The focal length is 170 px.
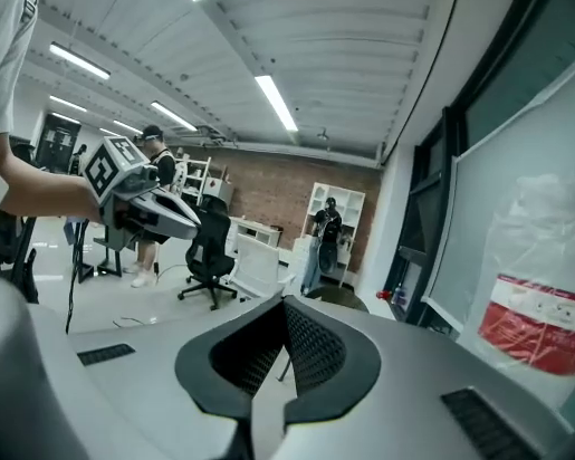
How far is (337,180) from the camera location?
3.334 m

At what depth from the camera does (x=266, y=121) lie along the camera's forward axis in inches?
114.38

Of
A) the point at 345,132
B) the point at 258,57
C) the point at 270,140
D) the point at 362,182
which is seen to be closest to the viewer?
the point at 258,57

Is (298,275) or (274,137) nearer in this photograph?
(298,275)

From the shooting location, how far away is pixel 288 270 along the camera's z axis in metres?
3.146

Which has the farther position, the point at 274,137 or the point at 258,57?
the point at 274,137

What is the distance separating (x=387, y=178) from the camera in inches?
97.38

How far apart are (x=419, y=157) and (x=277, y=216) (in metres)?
2.914

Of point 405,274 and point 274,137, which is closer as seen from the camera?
point 405,274

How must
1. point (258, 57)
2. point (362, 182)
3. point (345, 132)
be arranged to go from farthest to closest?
point (362, 182)
point (345, 132)
point (258, 57)

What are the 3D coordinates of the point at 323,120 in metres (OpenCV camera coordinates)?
(0.602, -1.839, 2.453)

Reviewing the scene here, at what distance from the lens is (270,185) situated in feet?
12.585

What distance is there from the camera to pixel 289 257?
3649 mm

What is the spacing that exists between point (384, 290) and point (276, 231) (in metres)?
2.296

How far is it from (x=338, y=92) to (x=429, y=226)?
6.466 ft

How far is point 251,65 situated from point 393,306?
3.275 metres

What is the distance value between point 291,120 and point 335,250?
1997 mm

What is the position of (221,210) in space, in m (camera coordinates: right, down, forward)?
(-0.608, -0.173, 1.497)

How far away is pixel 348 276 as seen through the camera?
3206 mm

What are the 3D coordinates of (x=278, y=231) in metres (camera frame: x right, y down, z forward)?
(-0.195, 0.039, 3.682)

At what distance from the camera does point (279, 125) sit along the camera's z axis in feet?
9.750

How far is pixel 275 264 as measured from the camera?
54.46 inches

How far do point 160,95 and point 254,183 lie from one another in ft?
9.222
